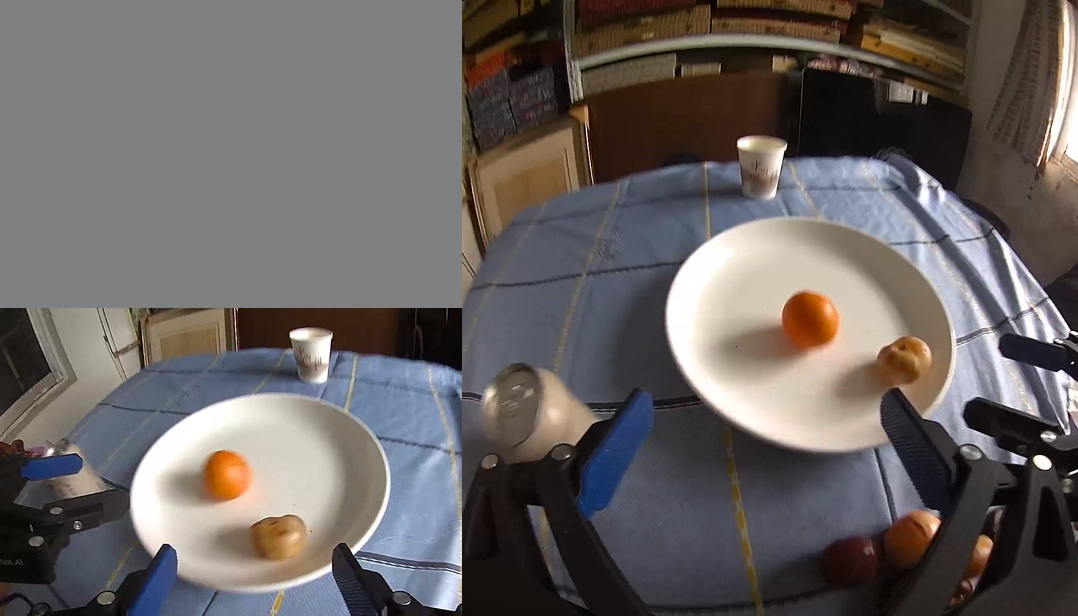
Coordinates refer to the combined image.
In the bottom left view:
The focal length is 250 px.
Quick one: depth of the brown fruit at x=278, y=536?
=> 7.0 in.
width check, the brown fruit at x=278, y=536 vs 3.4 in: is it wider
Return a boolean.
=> False
